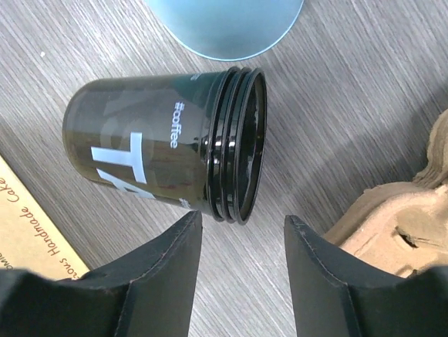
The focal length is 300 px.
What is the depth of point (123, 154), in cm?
15.3
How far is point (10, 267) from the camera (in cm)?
20.4
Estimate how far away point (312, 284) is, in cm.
8.8
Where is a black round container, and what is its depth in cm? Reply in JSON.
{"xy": [178, 139], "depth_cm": 14.1}
